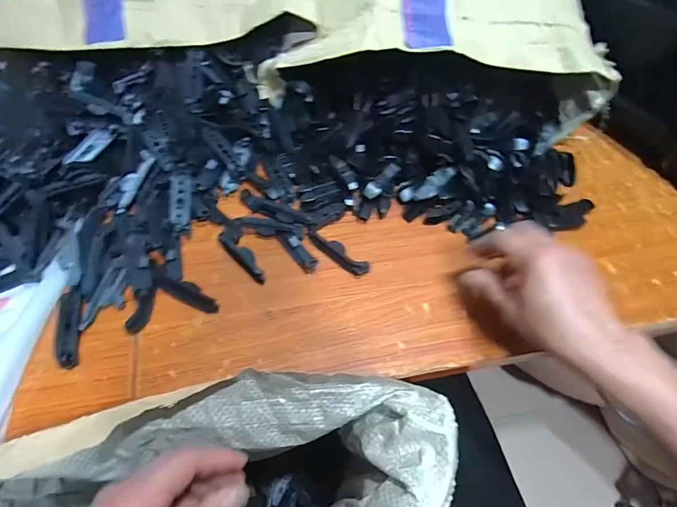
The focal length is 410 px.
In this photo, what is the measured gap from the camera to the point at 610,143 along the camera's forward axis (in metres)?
0.545

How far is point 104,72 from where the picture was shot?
0.532 m

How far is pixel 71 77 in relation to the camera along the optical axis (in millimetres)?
531

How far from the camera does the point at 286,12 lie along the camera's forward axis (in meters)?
0.462

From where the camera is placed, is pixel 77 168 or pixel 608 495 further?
pixel 608 495

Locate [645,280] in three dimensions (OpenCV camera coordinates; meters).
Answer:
(0.332, 0.029, 0.441)

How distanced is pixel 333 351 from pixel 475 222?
215mm

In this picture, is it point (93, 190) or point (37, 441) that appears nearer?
point (37, 441)

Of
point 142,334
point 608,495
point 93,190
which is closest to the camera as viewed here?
point 142,334

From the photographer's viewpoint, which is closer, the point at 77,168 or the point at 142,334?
the point at 142,334

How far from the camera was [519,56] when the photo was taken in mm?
453

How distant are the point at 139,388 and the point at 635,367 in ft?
1.278

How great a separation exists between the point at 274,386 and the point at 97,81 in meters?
0.461

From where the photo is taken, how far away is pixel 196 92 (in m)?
0.521

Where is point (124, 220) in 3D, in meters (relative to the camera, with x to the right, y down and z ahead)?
(-0.214, -0.033, 0.409)

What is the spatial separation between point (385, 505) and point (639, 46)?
561mm

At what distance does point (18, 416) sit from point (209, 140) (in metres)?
0.319

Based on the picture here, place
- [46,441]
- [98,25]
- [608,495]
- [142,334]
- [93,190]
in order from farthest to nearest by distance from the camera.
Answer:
1. [608,495]
2. [98,25]
3. [93,190]
4. [142,334]
5. [46,441]

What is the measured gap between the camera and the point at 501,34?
1.492 ft

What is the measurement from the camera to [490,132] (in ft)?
1.569

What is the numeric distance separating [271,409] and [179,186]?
24.5 cm

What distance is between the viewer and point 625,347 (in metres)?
0.288

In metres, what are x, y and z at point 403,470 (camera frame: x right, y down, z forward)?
(0.053, 0.175, 0.328)
